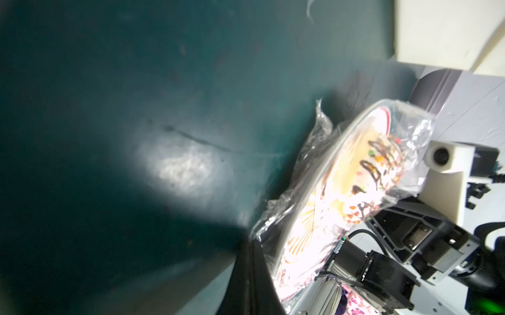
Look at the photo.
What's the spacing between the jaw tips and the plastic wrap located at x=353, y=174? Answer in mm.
I'd put it at 77 mm.
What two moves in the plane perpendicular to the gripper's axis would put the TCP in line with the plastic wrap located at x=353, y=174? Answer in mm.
It's 65 mm to the right and 26 mm up in the gripper's frame.
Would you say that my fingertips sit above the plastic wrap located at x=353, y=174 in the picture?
No.
